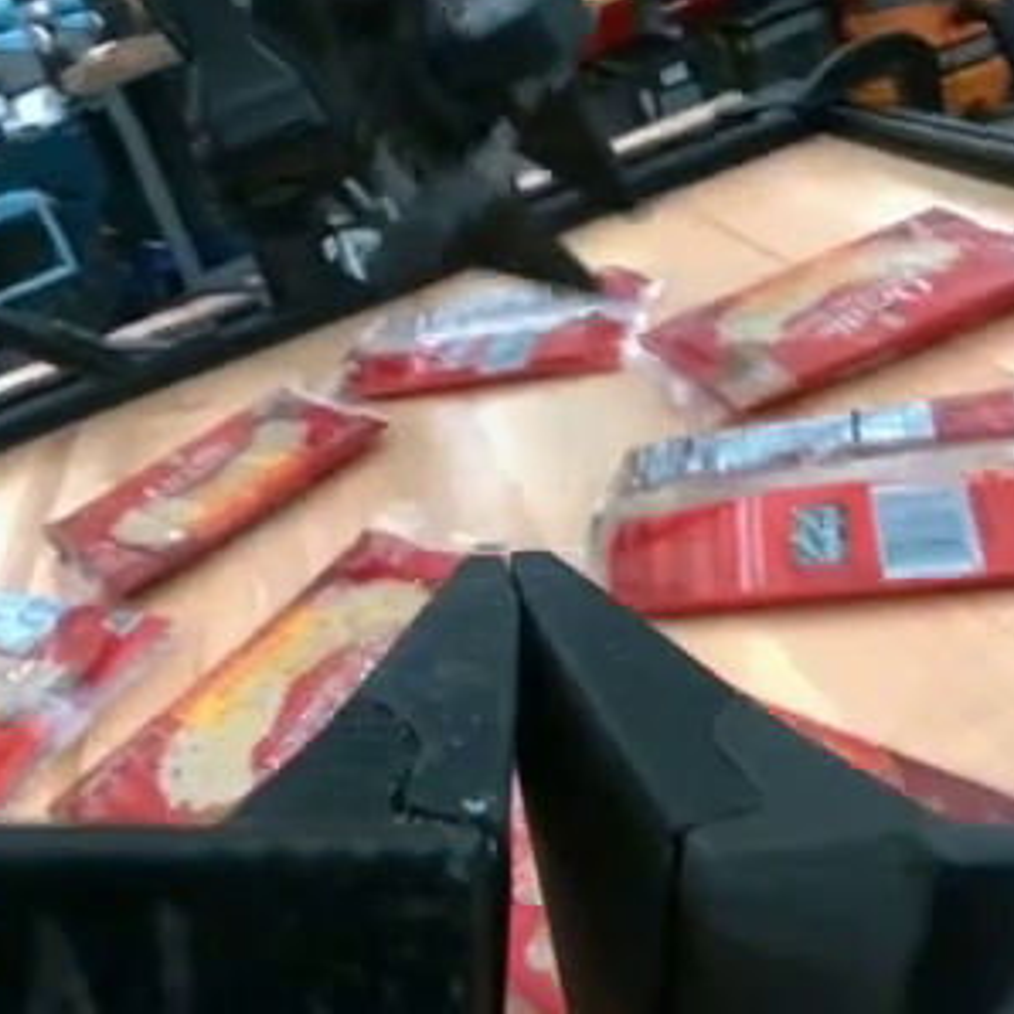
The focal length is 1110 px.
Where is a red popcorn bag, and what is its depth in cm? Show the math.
Location: (277, 447)
Edges: (76, 570), (345, 410)
Apparent span = √((345 − 76)² + (570 − 410)²) = 313 px
True span ≈ 15.3 cm
Distance = focal length × true span / apparent span = 1110 × 15.3 / 313 = 54.3 cm
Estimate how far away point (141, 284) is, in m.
2.683
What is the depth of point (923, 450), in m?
0.365
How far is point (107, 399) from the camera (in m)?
0.717
